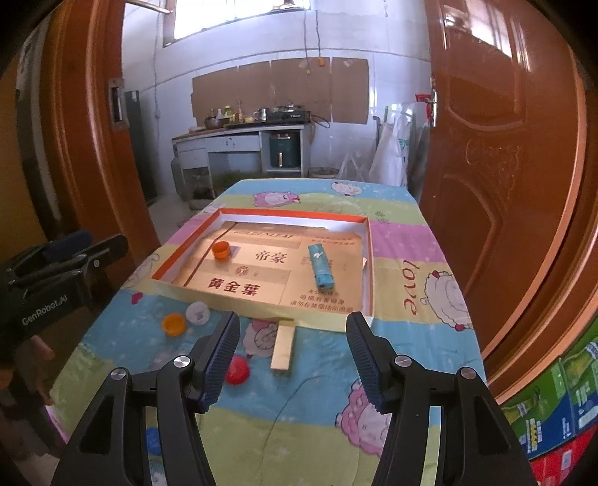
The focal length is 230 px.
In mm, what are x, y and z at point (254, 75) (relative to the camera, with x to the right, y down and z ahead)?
(-386, -1729, 1692)

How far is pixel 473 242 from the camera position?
1.855 feet

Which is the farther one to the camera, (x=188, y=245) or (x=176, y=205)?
(x=176, y=205)

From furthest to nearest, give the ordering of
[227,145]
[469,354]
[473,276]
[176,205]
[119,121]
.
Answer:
[176,205]
[227,145]
[473,276]
[119,121]
[469,354]

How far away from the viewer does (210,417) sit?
0.549ft

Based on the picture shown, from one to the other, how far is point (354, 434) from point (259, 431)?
0.277ft

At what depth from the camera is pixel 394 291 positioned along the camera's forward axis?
293 mm

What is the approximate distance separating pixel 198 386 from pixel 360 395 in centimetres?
17.6

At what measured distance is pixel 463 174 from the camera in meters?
0.605

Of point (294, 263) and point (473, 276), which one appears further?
point (473, 276)

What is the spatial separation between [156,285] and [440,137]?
1085 mm

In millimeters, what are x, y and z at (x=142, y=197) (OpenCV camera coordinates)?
(-287, -110, 355)

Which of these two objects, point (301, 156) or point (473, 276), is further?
point (301, 156)

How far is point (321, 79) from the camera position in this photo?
1.631m

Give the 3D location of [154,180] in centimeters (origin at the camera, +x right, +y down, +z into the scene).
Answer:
(-184.6, -99.5, 252.1)

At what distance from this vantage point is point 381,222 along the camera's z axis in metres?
0.450

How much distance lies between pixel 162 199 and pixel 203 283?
2781 millimetres

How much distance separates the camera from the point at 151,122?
6.874 ft

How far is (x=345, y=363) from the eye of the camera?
8.39 inches

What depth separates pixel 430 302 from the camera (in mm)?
271

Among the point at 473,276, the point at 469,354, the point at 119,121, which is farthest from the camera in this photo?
the point at 473,276

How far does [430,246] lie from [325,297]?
0.240 metres

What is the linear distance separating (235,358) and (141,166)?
300.3 centimetres
